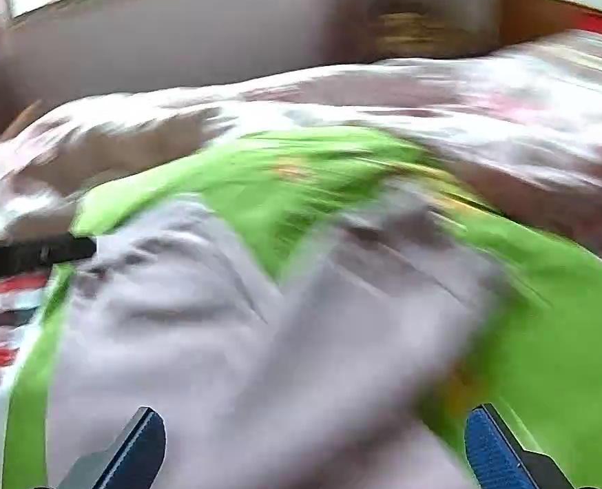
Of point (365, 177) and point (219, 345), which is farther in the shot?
point (365, 177)

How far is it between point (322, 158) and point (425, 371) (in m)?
0.296

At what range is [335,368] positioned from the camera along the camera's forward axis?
0.256 m

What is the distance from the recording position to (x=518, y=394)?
9.91 inches

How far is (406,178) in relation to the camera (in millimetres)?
456

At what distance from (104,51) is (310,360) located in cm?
196.0

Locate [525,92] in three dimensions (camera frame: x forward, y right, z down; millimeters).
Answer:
(1027, 617, -446)

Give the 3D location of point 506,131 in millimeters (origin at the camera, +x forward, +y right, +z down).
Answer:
(829, 439, -258)

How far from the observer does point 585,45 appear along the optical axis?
94.4 centimetres

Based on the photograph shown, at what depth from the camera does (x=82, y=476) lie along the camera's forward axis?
0.234 ft

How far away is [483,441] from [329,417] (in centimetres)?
14.7

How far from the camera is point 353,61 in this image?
201.8 cm

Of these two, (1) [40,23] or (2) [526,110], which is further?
(1) [40,23]

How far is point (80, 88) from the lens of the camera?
1.729 meters

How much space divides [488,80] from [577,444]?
1.202 m

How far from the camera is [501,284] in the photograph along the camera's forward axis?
31.9cm

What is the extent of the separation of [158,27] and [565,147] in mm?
1747

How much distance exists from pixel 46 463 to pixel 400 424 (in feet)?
0.752

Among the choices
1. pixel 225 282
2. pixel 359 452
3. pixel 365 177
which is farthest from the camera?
pixel 365 177

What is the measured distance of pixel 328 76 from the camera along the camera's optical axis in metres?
1.086

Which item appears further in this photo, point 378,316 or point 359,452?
point 378,316

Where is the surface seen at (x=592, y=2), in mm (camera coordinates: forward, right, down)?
(1140, 1070, -970)

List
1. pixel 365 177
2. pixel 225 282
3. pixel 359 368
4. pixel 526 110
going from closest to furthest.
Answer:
pixel 359 368 → pixel 225 282 → pixel 365 177 → pixel 526 110
